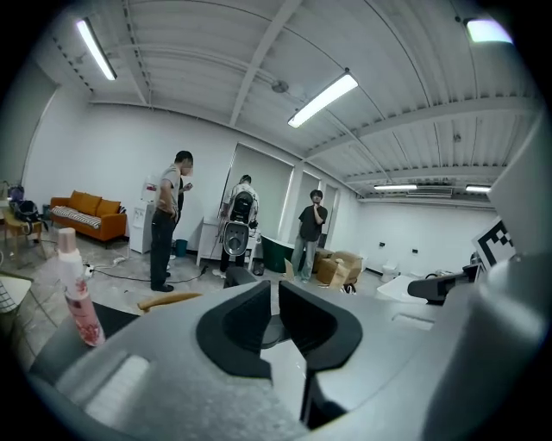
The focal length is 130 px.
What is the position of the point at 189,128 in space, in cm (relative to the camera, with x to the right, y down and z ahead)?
(-177.5, -184.5, 207.2)

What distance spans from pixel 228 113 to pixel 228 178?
4.549ft

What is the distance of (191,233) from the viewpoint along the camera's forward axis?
231.8cm

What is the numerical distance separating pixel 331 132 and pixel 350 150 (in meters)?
0.72

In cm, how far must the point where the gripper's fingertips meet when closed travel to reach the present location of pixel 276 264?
264.3

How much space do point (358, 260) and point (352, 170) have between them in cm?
258.5

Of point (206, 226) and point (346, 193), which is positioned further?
point (346, 193)

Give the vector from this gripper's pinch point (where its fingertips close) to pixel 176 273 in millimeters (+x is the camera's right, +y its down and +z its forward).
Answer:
(-1431, 738, 1411)

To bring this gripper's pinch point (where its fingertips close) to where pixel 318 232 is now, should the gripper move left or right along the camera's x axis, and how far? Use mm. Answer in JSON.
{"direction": "right", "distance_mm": 728}

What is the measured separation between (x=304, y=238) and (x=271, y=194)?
58.03 inches

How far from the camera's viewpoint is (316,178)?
3824mm

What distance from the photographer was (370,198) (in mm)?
4214

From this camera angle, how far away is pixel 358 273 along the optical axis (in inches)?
98.24

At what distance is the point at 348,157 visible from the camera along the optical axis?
111.98 inches

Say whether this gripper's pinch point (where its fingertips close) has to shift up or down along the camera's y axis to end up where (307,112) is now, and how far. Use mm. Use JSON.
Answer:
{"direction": "up", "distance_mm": 1514}

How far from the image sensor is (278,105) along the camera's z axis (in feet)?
5.91

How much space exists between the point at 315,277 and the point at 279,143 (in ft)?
10.32

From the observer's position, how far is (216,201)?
2.55 m

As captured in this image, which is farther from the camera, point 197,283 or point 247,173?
point 247,173

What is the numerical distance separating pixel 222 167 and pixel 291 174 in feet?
5.75

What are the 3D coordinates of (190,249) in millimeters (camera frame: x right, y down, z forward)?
(-1721, 624, 2313)

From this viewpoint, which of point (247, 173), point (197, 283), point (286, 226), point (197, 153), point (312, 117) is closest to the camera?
point (197, 283)

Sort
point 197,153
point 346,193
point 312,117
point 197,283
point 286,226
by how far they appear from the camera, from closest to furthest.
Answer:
1. point 197,283
2. point 312,117
3. point 197,153
4. point 286,226
5. point 346,193

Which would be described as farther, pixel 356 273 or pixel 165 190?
pixel 356 273

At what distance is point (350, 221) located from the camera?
15.275 feet

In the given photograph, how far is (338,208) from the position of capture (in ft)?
13.85

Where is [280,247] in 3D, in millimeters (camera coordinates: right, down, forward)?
(94, 573, 2509)
